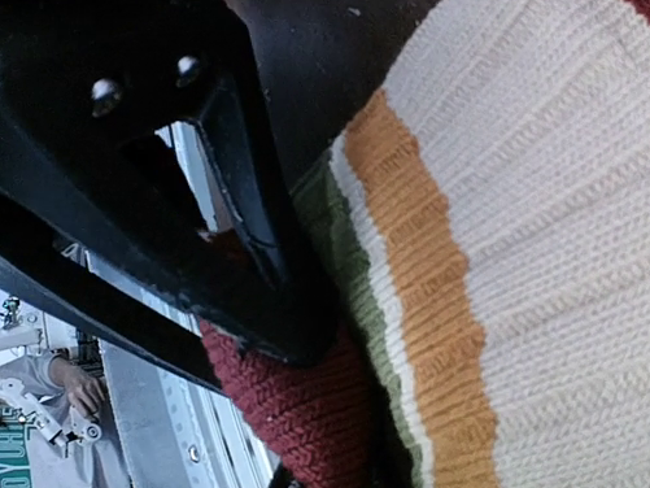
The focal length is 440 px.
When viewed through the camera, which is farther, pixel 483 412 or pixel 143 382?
pixel 143 382

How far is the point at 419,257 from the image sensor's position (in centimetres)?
7.3

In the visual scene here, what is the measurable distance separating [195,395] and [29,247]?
0.448 ft

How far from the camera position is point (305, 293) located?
9.0 centimetres

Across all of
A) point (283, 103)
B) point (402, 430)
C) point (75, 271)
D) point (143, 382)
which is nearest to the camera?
point (402, 430)

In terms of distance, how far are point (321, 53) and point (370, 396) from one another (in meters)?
0.08

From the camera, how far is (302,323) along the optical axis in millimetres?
86

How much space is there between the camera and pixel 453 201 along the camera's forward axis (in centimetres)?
6.8

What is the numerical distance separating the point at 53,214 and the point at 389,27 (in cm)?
7.6

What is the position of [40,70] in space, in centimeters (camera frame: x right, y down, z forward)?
(-4.4, -2.6, 5.5)

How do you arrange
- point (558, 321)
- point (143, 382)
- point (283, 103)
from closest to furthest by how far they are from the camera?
point (558, 321) < point (283, 103) < point (143, 382)

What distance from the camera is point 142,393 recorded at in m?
0.33

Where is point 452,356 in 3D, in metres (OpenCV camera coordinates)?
(0.020, 0.018, 0.068)

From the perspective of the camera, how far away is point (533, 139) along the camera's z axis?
5.6 cm

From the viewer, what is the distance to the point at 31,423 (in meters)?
0.81

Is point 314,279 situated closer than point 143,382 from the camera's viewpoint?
Yes

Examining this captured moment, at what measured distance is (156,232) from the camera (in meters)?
0.07

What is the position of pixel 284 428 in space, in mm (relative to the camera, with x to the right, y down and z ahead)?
(-7, 34, 77)

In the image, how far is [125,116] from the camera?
77mm

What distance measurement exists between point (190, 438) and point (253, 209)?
0.18 m

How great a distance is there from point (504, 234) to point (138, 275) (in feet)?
0.20

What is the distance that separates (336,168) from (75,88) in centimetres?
5.3

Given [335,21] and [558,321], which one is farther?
[335,21]
